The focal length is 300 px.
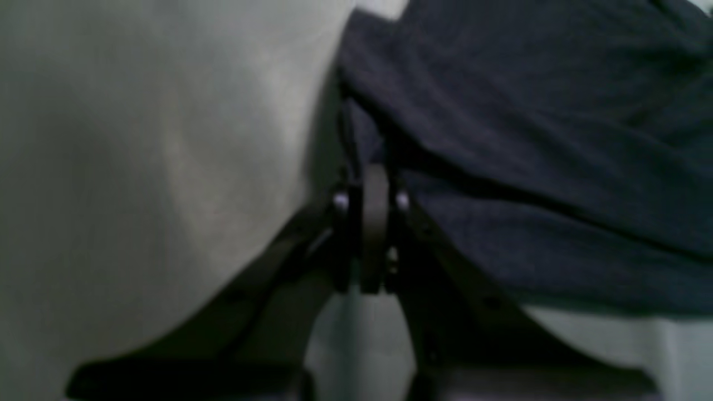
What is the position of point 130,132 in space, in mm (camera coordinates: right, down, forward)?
(-95, -29, 123)

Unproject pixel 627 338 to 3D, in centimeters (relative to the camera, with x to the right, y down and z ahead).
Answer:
(14.1, 7.2, 15.8)

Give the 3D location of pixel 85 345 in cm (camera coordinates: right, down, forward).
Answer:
(-10.1, 5.1, 10.8)

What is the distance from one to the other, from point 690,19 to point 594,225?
177 millimetres

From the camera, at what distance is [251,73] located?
5.48 inches

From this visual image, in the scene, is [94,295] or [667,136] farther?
[667,136]

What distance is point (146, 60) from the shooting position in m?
0.129

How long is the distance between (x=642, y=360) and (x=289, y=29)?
0.833 feet

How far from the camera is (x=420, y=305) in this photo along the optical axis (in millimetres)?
83

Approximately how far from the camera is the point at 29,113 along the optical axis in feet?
0.380

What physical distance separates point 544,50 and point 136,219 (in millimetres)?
225

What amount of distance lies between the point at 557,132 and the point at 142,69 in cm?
20.1

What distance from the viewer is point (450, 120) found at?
0.146 m

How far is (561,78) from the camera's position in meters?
0.175

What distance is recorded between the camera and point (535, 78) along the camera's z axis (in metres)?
0.170

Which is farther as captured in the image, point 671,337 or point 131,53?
point 671,337

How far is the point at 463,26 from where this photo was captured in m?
0.164

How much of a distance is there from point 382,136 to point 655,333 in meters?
0.185

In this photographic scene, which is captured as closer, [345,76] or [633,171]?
[345,76]

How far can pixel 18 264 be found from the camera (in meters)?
0.107

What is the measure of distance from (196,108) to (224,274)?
0.072 metres
